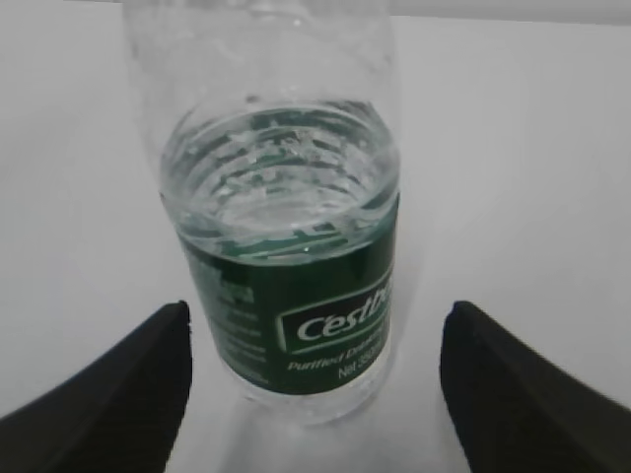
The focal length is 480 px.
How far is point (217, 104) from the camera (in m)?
0.33
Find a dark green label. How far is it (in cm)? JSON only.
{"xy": [299, 329], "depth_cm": 11.9}
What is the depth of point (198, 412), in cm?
16.8
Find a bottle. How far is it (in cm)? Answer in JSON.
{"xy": [261, 236], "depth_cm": 10.5}
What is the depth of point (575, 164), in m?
0.25
